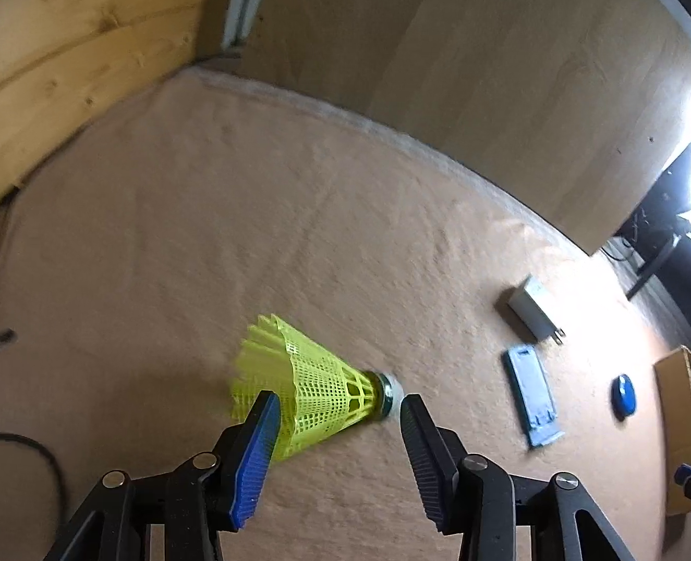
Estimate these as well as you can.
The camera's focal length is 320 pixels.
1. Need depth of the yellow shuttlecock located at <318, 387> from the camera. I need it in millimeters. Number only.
118
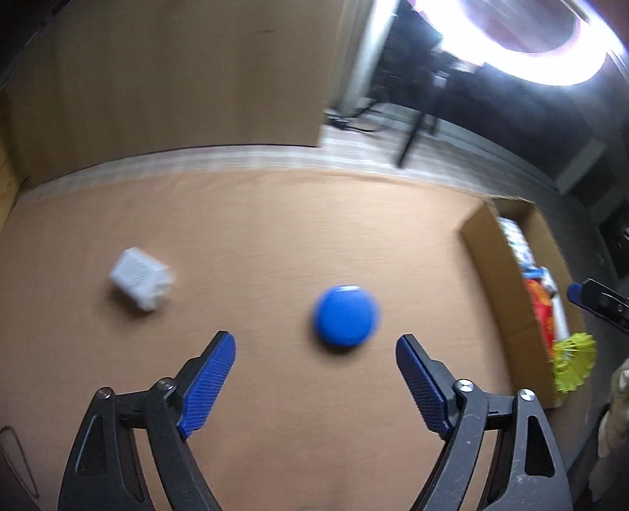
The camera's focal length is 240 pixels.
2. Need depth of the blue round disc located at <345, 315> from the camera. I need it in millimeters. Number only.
173
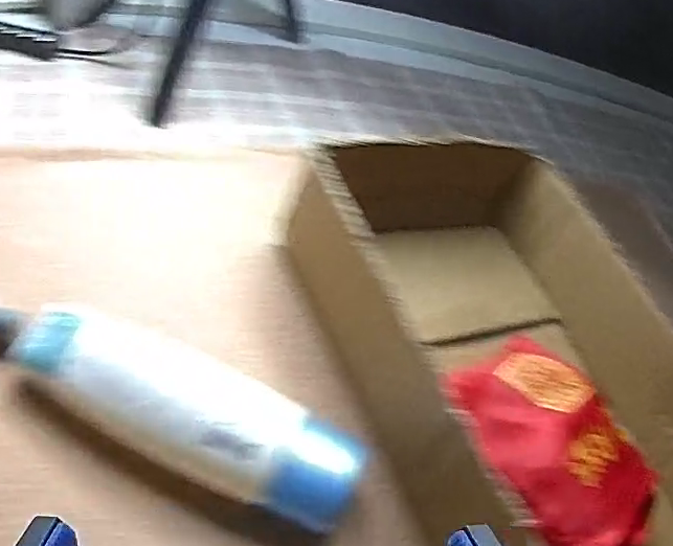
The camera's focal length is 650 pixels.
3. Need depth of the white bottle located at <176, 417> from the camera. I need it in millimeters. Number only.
224
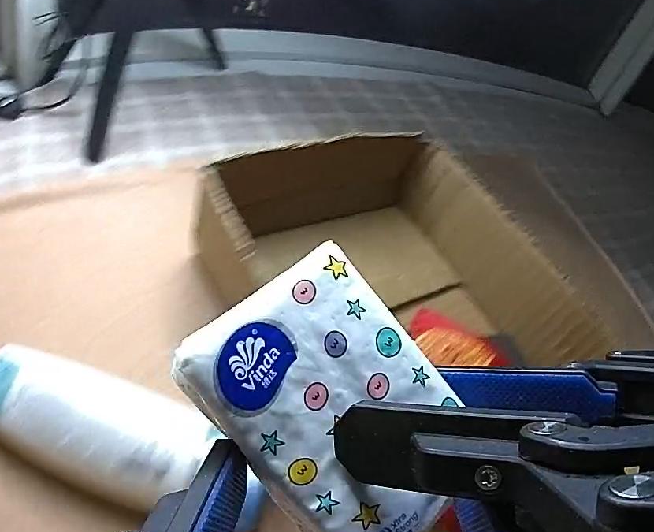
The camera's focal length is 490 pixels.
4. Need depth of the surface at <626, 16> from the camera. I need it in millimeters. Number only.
630
